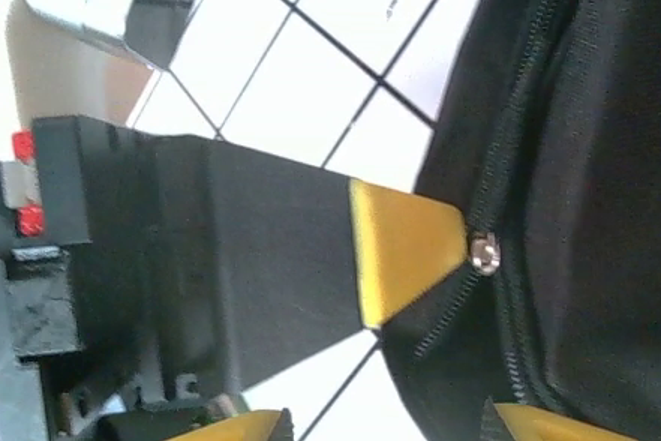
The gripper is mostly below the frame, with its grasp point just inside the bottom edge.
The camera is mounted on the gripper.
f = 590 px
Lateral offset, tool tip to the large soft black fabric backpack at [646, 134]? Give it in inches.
Around 3.1 in to the right.
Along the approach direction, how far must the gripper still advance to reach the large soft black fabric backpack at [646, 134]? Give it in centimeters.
10.3 cm or so.
